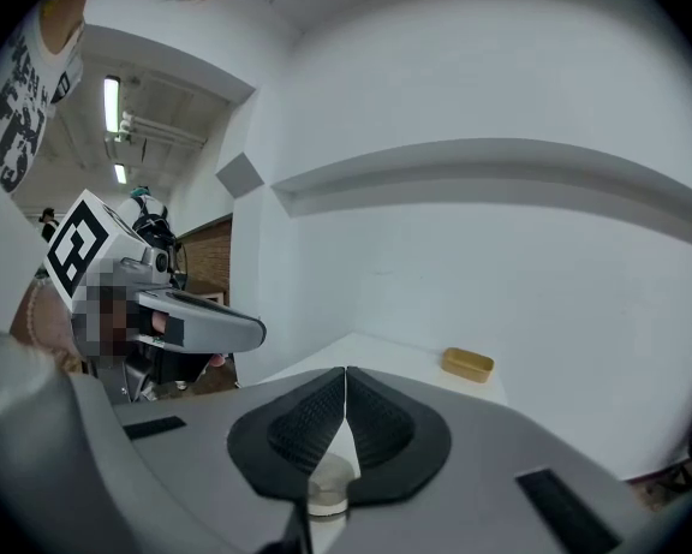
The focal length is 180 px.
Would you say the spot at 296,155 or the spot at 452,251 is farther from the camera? spot at 296,155
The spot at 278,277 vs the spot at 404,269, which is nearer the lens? spot at 404,269
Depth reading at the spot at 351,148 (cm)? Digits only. 63.7
